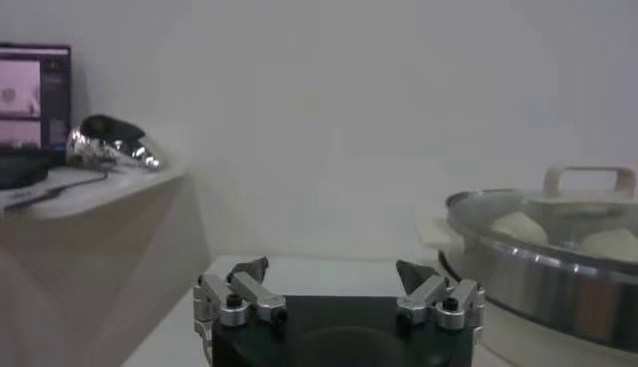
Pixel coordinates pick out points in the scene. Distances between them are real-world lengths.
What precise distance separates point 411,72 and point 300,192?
0.349 meters

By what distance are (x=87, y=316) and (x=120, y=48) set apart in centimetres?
68.8

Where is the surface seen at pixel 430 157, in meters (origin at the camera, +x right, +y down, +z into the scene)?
(0.237, -0.060, 0.707)

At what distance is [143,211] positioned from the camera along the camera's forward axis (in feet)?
2.574

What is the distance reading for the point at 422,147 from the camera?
705 millimetres

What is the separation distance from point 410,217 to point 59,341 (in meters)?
0.988

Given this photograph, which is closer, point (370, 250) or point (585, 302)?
point (585, 302)

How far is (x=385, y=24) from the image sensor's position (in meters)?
0.660

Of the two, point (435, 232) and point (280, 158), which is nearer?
point (435, 232)

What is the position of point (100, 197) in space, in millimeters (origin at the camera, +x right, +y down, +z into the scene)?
(-329, 20, 485)

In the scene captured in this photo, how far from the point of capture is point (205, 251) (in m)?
0.795

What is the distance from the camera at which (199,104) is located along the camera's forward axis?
2.367ft

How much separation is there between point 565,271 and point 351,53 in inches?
21.75

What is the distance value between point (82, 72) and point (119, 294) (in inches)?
21.50

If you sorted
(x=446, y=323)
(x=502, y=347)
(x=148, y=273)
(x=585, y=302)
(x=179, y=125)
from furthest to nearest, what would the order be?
(x=148, y=273), (x=179, y=125), (x=502, y=347), (x=585, y=302), (x=446, y=323)

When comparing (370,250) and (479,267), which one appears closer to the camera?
(479,267)

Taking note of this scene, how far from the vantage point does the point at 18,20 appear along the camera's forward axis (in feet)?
2.352

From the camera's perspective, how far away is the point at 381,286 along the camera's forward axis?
645 millimetres

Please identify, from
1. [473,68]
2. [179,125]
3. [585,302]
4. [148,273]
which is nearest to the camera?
[585,302]

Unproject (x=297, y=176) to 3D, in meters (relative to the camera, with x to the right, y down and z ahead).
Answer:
(-0.051, -0.020, 0.738)

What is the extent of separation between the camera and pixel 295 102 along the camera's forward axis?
2.314 feet

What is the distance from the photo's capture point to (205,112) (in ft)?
2.376

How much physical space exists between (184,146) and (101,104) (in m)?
0.212
